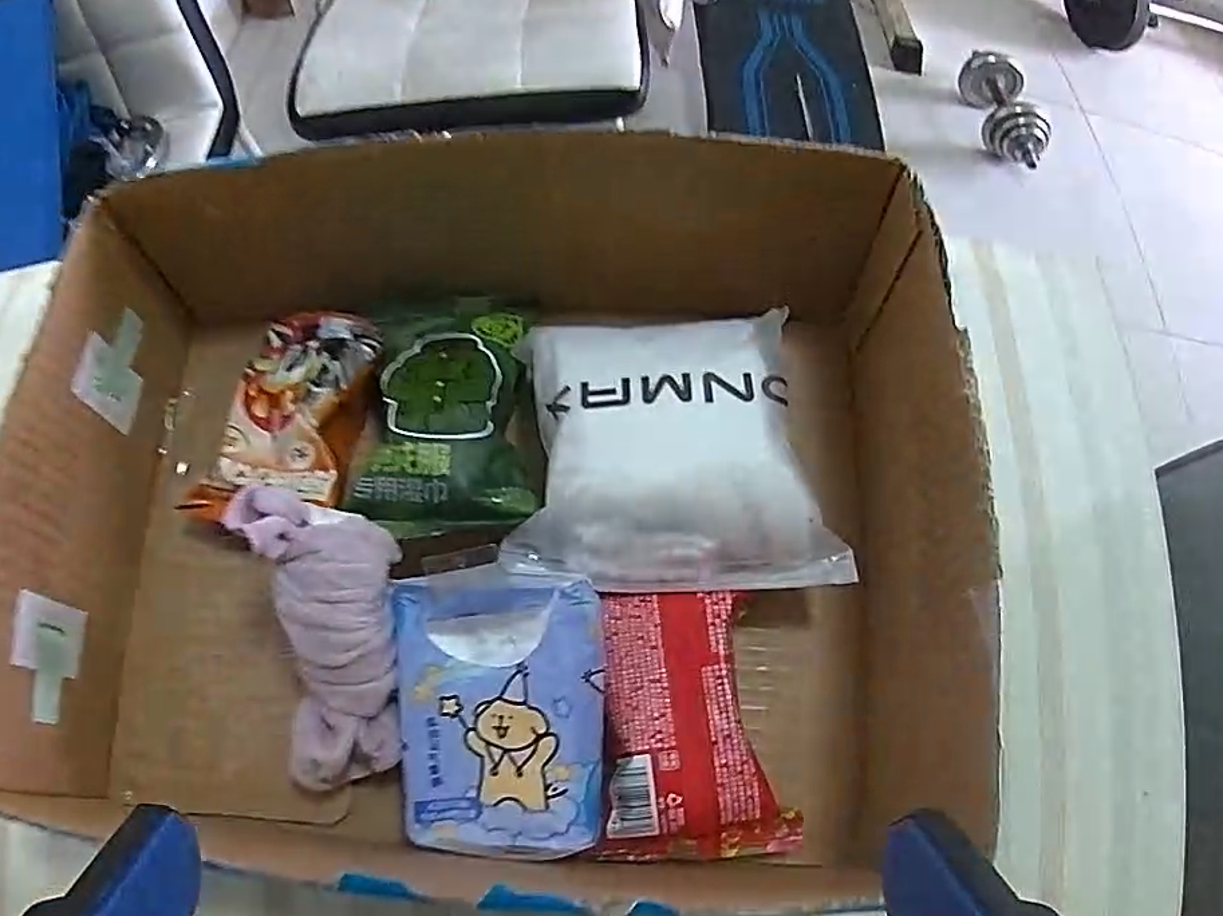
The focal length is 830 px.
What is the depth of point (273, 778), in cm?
32.0
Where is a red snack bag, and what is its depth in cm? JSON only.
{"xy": [689, 788], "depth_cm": 27.8}
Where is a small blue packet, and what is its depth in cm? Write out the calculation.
Pixel: (494, 655)
Edge pixels: (401, 718), (601, 707)
Size in the image = sqrt((601 - 401)^2 + (718 - 707)^2) = 200 px
Physical size: about 7.1 cm
Distance from the camera = focal length * physical size / size in the image = 830 * 7.1 / 200 = 29.5 cm
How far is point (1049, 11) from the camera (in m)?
1.366
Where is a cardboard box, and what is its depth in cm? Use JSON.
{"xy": [115, 618], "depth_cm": 33.3}
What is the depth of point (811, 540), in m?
0.284
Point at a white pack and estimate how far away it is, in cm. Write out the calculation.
Pixel: (674, 485)
Edge pixels: (662, 326), (681, 589)
Size in the image = sqrt((681 - 662)^2 + (589 - 326)^2) = 264 px
Physical size: about 10.0 cm
Distance from the camera = focal length * physical size / size in the image = 830 * 10.0 / 264 = 31.4 cm
